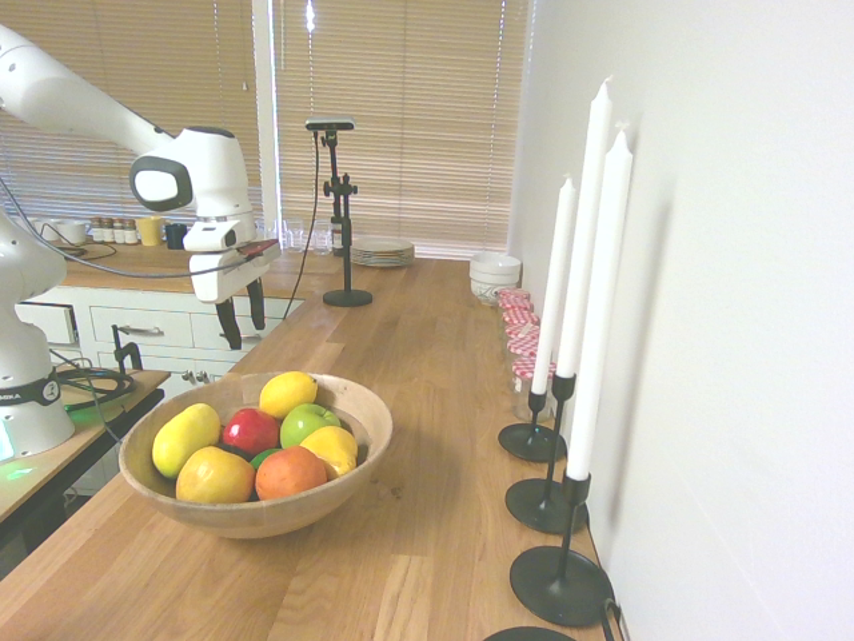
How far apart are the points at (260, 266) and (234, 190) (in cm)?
16.1
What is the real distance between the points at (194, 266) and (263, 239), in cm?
17.8
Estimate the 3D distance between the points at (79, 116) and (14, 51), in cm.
10.9
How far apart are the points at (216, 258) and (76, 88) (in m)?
0.349
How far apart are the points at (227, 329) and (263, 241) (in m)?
0.178
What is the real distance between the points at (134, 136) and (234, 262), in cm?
28.9
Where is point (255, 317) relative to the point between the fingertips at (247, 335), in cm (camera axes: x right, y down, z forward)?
0.4, -3.3, 3.0
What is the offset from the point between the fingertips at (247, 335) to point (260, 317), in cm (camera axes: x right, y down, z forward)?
1.5, -3.3, 2.8
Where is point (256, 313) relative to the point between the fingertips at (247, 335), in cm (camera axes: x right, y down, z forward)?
0.8, -4.0, 2.6
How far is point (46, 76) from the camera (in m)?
0.771
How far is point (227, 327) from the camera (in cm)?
85.8
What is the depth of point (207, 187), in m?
0.789
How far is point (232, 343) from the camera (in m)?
0.874
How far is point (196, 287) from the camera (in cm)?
78.8
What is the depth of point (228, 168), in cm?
79.0
